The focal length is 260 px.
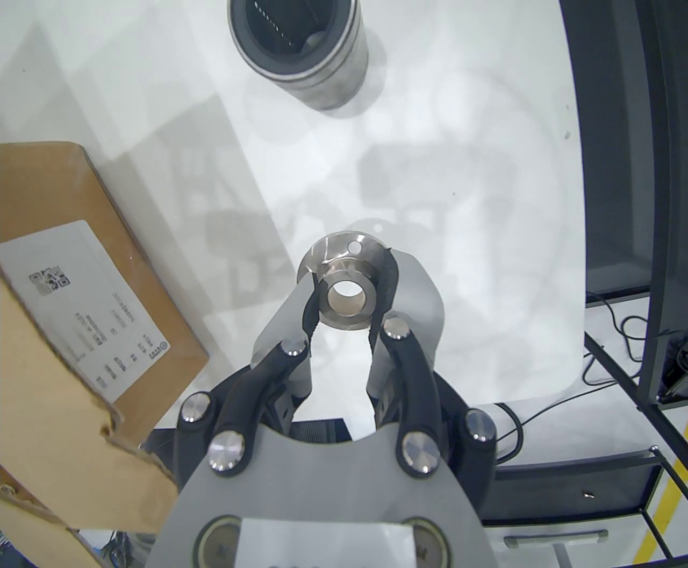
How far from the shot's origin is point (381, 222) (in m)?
0.182

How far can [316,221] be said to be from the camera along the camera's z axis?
0.191 m

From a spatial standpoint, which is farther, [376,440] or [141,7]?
[141,7]

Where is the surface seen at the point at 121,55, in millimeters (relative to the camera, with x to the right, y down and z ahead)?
(-158, -158, 167)

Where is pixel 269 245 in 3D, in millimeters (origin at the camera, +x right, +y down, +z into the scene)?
(-57, -22, 206)

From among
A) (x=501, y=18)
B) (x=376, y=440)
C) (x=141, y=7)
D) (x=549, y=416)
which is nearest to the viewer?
(x=376, y=440)

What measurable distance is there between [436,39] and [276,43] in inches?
3.52

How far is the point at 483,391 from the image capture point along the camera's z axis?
228 millimetres

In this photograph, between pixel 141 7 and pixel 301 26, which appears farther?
pixel 141 7

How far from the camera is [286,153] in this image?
0.175 meters

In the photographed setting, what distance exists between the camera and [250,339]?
0.825 ft

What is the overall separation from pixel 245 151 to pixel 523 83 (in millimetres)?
178

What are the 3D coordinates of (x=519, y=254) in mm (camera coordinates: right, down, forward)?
(126, -13, 174)

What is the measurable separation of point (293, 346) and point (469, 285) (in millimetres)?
153

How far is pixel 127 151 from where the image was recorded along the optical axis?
0.197 m

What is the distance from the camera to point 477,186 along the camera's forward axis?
162mm

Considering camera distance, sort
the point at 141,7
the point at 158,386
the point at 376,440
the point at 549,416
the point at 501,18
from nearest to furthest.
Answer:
1. the point at 376,440
2. the point at 501,18
3. the point at 141,7
4. the point at 158,386
5. the point at 549,416

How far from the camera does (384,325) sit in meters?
0.087

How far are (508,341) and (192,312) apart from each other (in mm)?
288

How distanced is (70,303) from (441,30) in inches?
11.61

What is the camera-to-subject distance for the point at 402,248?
0.187 m

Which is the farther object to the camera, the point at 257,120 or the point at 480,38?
the point at 257,120

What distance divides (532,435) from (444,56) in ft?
4.342
